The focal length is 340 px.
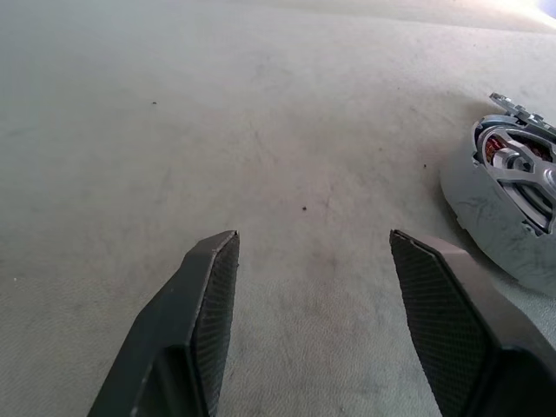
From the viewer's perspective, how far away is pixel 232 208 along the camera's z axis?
124 millimetres

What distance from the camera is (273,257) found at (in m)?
0.115

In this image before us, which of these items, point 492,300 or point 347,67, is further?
point 347,67

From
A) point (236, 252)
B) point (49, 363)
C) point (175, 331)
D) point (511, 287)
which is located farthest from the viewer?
point (511, 287)

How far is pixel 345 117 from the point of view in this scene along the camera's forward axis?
177 mm

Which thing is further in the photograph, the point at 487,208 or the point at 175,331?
the point at 487,208

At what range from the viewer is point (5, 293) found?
3.52 inches

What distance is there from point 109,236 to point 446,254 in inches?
3.75

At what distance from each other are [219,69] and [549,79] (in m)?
0.296

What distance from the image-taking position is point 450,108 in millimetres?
216

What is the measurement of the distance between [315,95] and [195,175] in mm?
88

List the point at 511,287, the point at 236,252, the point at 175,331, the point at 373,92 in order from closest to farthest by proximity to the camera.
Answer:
the point at 175,331 < the point at 236,252 < the point at 511,287 < the point at 373,92

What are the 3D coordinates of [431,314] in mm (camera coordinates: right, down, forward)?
(36, 24, 79)

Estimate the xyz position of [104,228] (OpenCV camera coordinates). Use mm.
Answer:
(-55, 6, 107)

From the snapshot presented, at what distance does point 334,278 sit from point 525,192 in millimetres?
90

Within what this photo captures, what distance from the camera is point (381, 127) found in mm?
181

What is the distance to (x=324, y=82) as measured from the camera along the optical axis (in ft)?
0.631

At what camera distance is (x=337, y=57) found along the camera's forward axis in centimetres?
21.5

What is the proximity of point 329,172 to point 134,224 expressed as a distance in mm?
82

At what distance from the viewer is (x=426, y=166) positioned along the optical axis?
170mm

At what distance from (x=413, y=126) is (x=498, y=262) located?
88 millimetres

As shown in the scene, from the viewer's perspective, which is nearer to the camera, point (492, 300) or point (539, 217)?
point (492, 300)

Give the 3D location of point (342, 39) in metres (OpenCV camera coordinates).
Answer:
(0.044, -0.117, 0.232)
